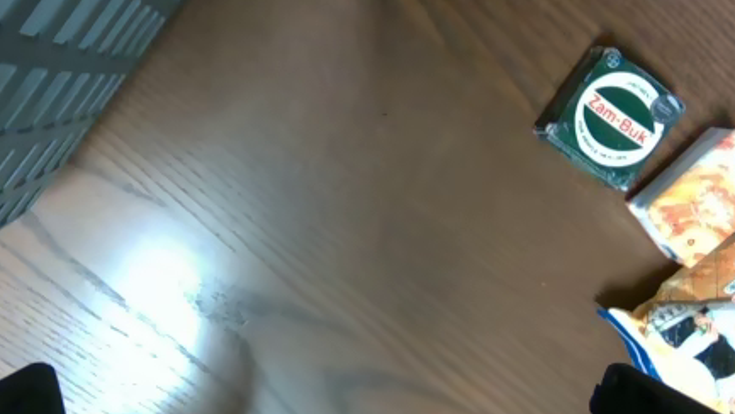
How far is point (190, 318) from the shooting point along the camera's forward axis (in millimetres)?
351

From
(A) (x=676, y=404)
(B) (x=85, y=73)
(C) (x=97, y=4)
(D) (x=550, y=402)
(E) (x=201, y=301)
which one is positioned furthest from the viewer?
(D) (x=550, y=402)

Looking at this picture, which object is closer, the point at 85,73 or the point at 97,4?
the point at 97,4

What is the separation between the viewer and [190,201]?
13.35 inches

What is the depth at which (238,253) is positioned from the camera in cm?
34.8

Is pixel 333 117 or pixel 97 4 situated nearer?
pixel 97 4

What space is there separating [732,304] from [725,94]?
13.4 cm

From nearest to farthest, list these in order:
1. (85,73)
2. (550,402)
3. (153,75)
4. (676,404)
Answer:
1. (676,404)
2. (85,73)
3. (153,75)
4. (550,402)

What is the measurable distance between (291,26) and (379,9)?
0.055 meters

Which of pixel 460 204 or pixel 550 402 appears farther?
pixel 550 402

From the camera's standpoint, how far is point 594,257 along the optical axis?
1.238 ft

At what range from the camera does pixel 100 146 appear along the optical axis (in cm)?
32.7

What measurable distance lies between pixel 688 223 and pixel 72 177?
379 mm

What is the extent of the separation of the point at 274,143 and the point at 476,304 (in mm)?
169

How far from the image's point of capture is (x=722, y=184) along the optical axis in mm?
344

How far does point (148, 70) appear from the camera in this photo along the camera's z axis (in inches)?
12.74

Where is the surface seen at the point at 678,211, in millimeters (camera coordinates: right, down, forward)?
(186, 3, 346)

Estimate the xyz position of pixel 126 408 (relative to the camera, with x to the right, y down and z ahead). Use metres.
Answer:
(-0.161, 0.134, 0.355)

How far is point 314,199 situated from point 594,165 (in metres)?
0.171

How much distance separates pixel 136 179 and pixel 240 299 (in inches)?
3.96

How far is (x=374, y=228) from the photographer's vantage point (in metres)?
0.356

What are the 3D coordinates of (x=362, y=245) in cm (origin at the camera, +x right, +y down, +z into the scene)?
(-0.4, 2.5, 35.7)

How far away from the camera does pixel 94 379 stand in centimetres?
35.0
